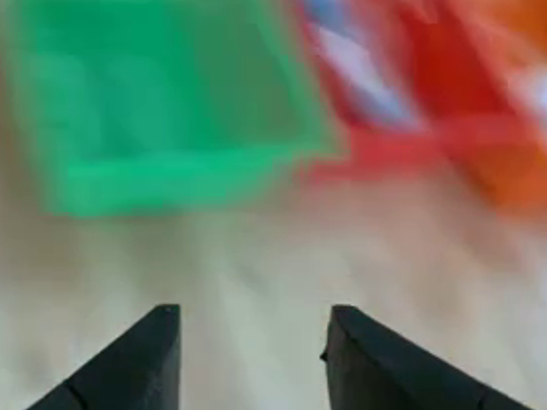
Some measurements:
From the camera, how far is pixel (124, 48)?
Looks like 30.5 cm.
